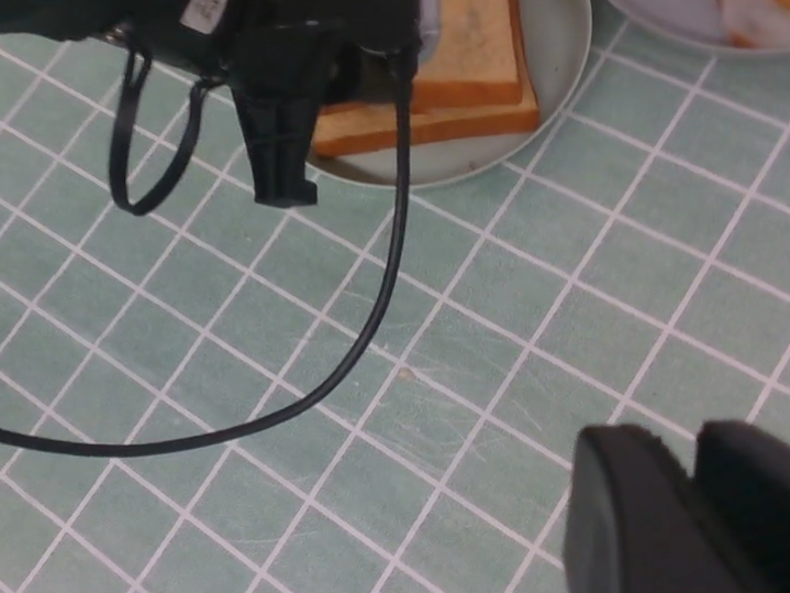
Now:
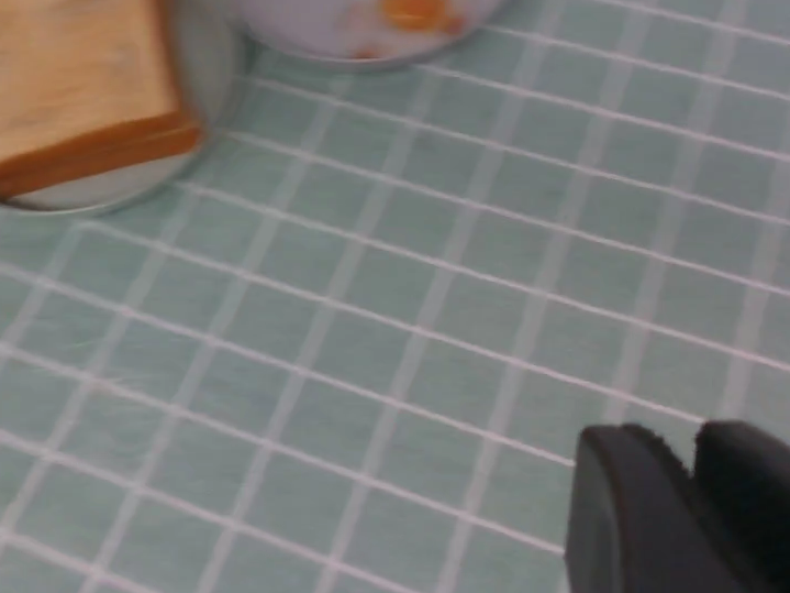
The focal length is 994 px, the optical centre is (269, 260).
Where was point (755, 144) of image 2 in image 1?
out of view
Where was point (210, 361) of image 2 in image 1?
[521, 368]
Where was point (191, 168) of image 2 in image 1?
[527, 151]
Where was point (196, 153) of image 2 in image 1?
[534, 135]
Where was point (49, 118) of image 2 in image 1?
hidden
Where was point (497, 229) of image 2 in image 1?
out of view
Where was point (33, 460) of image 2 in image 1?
[345, 434]
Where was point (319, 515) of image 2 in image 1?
hidden
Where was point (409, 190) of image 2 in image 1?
[771, 209]
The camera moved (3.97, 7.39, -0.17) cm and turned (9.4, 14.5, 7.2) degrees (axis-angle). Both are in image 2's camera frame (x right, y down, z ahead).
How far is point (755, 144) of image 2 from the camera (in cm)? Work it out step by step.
In image 1: out of view, so can't triangulate
Estimated depth ≈ 52.9 cm
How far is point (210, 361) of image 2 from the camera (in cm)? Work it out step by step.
In image 1: (521, 368)
Lens distortion: small
Corrected for the turn = (521, 368) rotated by (-9.4, -14.5, -7.2) degrees = (290, 514)
Disparity in y = 514 - 361 = 153 px
Pixels from centre = 514 - 260 = 254 px
Depth = (focal length × move down - pixels from centre × move ahead) / disparity = (994 × 7.39 - 254 × (-0.17)) / 153 = (7345.66 - (-43.18)) / 153 = 7388.84 / 153 = 48.3 cm
